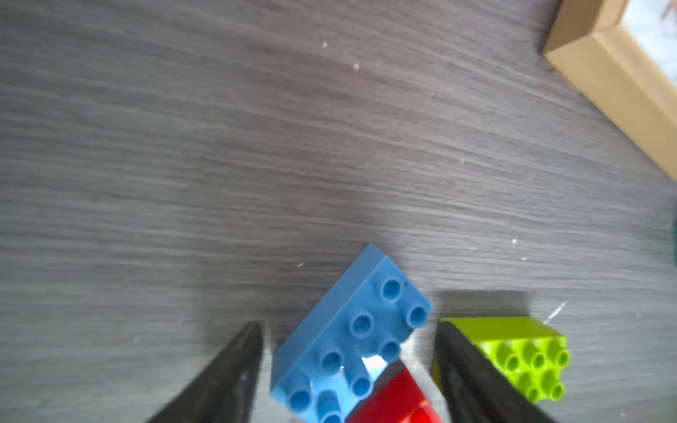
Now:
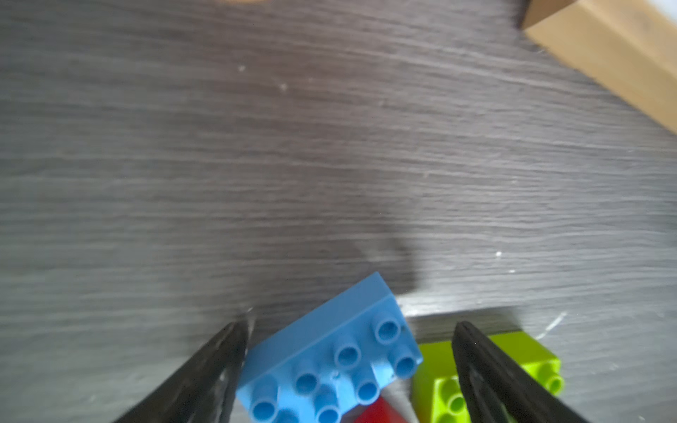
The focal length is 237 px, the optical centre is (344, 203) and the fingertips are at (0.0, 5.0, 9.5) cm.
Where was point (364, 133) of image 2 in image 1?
[416, 117]
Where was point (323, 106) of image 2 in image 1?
[386, 88]
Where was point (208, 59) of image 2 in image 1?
[299, 32]
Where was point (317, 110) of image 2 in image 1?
[381, 91]
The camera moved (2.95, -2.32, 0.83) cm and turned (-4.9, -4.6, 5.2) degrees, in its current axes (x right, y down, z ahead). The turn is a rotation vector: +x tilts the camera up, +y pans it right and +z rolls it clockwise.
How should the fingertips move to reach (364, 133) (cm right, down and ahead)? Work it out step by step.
Match in image 1: (416, 117)
Lens distortion: small
Corrected for the turn = (416, 117) rotated by (4.9, 4.6, -5.2) degrees = (431, 83)
Disparity in x = 431 - 364 = 67 px
Pixels from centre = 431 - 344 = 87 px
Depth = (focal length * move right - pixels from centre * move ahead) / disparity = (237 * 2.95 - 87 * 0.83) / 67 = (699.15 - 72.21) / 67 = 626.94 / 67 = 9.4 cm
Right of the camera: about 0.8 cm
Down from the camera: about -2.6 cm
Offset = (right, down, depth) - fingertips = (0.8, -2.6, 9.4) - (0.0, 5.0, 9.5) = (0.8, -7.6, -0.1) cm
Between the fingers? no
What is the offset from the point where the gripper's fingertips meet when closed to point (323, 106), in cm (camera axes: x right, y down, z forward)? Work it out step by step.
Match in image 1: (386, 88)
Lens distortion: small
Corrected for the turn = (386, 88) rotated by (4.9, 4.6, -5.2) degrees = (396, 55)
Disparity in x = 396 - 323 = 73 px
Pixels from centre = 396 - 344 = 52 px
Depth = (focal length * move right - pixels from centre * move ahead) / disparity = (237 * 2.95 - 52 * 0.83) / 73 = (699.15 - 43.16) / 73 = 655.99 / 73 = 9.0 cm
Right of the camera: about -0.8 cm
Down from the camera: about -3.4 cm
Offset = (right, down, depth) - fingertips = (-0.8, -3.4, 9.0) - (0.0, 5.0, 9.5) = (-0.8, -8.4, -0.5) cm
Between the fingers? no
